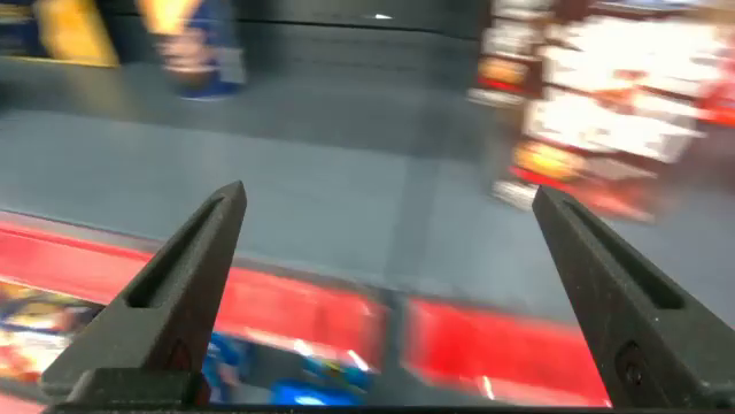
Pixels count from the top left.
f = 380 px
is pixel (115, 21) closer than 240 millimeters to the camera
No.
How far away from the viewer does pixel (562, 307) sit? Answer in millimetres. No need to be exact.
Roughly 197 millimeters.
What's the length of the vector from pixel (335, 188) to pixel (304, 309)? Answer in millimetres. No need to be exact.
Roughly 93 millimeters.
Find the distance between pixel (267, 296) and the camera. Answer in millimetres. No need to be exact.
Roughly 225 millimeters.
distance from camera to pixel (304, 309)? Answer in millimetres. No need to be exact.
Roughly 223 millimeters.
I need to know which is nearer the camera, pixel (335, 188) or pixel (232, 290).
Pixel (232, 290).
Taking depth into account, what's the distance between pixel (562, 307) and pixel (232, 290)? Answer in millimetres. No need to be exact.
Roughly 189 millimeters.
